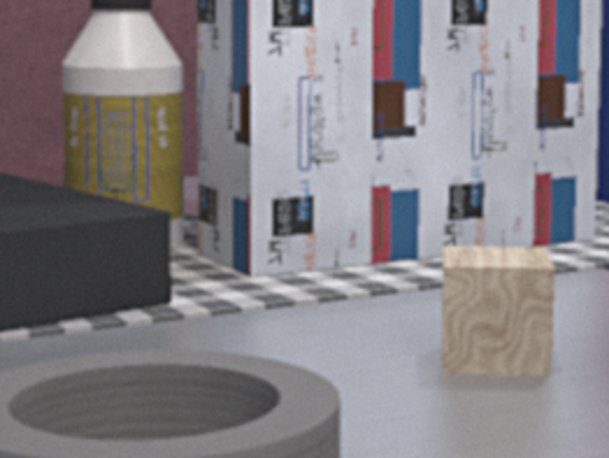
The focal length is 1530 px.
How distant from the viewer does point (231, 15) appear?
704 millimetres

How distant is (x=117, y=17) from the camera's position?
0.758 m

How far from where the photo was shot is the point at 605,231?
0.828 m

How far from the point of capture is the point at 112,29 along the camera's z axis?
2.480ft

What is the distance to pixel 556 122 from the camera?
776mm

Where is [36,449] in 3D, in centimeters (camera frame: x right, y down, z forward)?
(-6.8, 5.6, 39.6)

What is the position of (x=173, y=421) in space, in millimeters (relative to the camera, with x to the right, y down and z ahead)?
(-40, 60, 480)

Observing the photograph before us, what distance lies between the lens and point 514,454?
463 millimetres

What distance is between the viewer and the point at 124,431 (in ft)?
1.573

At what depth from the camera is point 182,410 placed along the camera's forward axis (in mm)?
479

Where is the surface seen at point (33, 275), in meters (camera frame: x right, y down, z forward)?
(-0.106, 0.018, 0.613)

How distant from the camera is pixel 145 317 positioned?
632 mm
